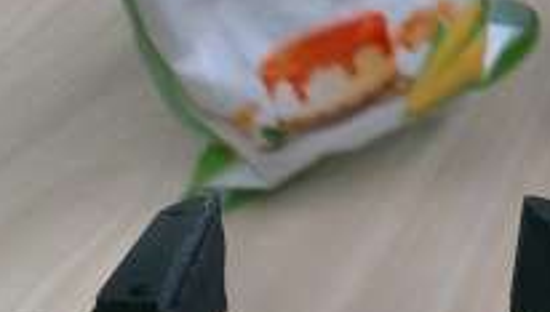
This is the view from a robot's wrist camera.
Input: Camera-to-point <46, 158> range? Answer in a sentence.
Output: Point <46, 158> lies at roughly 0.244 m from the camera.
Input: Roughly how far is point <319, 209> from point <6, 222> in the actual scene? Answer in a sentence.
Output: A string stretched from point <319, 209> to point <6, 222> would measure 0.117 m.
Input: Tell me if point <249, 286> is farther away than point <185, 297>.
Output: Yep
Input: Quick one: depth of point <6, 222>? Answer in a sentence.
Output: The picture puts point <6, 222> at a depth of 0.222 m.
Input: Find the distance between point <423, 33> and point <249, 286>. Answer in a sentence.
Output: The straight-line distance between point <423, 33> and point <249, 286> is 0.104 m.
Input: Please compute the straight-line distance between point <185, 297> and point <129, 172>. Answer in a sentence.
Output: In the real scene, point <185, 297> and point <129, 172> are separated by 0.168 m, point to point.
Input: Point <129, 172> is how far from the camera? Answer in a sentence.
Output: The distance from the camera to point <129, 172> is 0.238 m.
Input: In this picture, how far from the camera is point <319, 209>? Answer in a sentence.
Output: The distance from the camera to point <319, 209> comes out to 0.221 m.
